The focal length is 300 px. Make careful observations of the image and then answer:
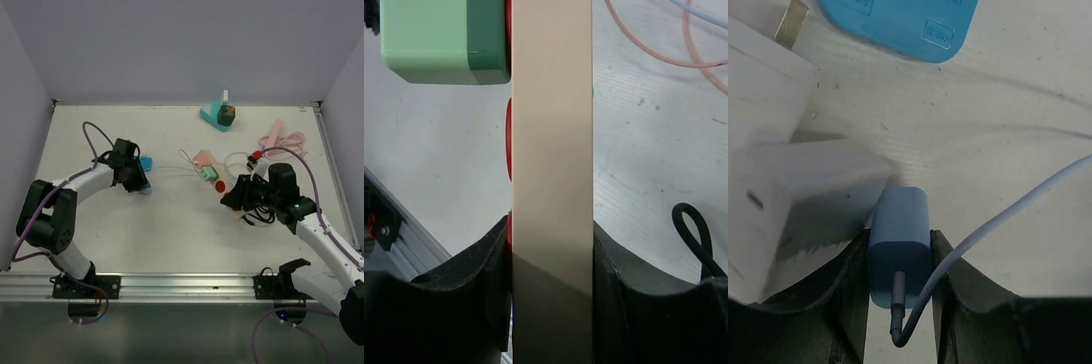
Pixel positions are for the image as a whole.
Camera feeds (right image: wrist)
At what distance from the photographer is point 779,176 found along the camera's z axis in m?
0.09

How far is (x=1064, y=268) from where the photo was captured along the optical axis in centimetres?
27.3

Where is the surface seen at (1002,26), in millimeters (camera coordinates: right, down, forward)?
(49, -82, 153)

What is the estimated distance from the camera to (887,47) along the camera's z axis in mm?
136

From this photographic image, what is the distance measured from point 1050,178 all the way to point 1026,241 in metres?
0.06

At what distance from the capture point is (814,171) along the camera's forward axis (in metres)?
0.10

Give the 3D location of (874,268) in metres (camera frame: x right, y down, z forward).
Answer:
(-0.014, 0.034, 0.117)

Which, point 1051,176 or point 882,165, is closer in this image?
point 882,165

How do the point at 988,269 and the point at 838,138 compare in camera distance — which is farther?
the point at 988,269

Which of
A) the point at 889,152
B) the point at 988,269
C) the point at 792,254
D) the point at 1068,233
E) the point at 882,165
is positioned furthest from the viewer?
the point at 1068,233

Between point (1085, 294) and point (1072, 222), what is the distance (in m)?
0.12

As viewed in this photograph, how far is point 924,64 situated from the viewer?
0.15m

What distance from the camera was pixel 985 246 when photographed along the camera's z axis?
0.22 meters

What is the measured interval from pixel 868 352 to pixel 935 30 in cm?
12.9

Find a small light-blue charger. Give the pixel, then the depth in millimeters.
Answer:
[900,227], 121 millimeters

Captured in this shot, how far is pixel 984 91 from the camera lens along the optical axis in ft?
0.54

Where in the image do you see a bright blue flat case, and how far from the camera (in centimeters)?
(900,22), 12.0 centimeters

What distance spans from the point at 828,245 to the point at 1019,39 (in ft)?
0.47

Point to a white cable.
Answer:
[1030, 195]

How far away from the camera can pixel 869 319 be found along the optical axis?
0.346 ft

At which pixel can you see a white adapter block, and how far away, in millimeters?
[786,204], 91 millimeters
